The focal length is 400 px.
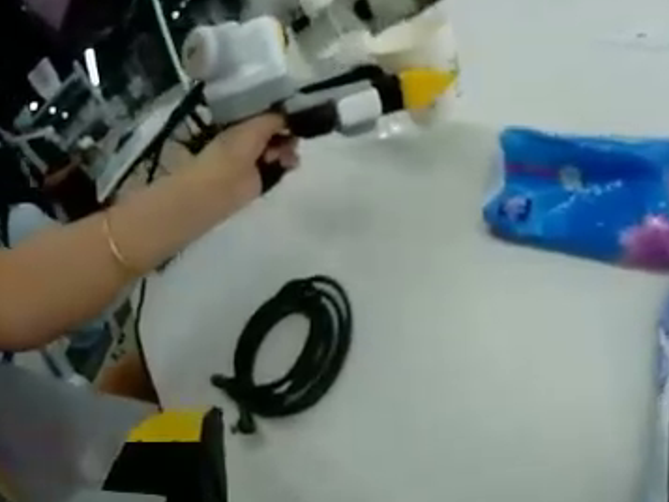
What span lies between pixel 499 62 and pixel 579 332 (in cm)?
35.6

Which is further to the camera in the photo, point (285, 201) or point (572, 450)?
point (285, 201)

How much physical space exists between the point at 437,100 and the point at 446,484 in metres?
0.28

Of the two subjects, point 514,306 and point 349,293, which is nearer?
point 514,306

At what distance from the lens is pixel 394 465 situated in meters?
0.18

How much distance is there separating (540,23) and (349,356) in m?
0.49

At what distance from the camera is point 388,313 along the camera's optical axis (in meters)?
0.25

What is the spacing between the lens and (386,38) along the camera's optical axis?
304 millimetres

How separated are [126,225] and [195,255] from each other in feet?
0.78

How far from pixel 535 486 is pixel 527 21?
1.849 feet

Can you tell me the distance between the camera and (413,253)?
27.5cm

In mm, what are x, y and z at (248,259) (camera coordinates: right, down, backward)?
(-91, 9, -409)

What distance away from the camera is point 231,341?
334mm

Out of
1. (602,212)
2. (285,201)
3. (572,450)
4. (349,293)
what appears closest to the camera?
(572,450)

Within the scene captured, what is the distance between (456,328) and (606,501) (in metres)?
0.13

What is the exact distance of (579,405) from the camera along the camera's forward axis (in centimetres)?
14.6

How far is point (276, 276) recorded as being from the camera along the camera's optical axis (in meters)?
0.36

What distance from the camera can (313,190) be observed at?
42.4 centimetres

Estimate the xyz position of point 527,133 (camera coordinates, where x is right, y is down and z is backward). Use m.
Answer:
(0.118, -0.074, -0.219)

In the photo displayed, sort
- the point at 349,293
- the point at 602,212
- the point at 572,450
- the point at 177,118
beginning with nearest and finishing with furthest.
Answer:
the point at 572,450 → the point at 602,212 → the point at 349,293 → the point at 177,118

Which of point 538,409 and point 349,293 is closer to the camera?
point 538,409

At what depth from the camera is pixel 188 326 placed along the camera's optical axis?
397 millimetres

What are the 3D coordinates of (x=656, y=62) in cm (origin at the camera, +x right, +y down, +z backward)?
(28.9, -18.3, -25.0)
